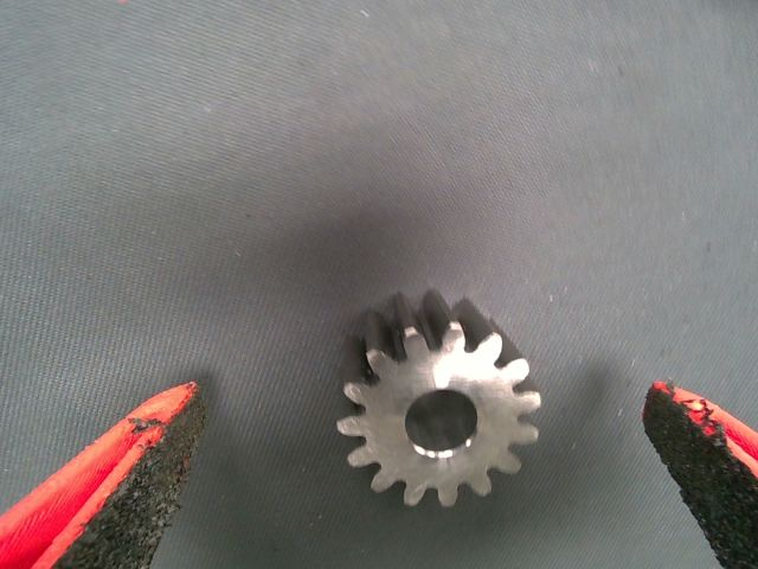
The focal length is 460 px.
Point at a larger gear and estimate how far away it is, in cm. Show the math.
Location: (441, 352)
Edges: (369, 379), (536, 436)
Size in the image = √((536 - 369)² + (436 - 379)²) = 176 px
True size ≈ 3.3 cm
Depth = focal length · true size / size in the image = 460 · 3.3 / 176 = 8.6 cm
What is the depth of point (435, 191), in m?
0.095
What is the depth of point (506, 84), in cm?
9.0
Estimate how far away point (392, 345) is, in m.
0.085
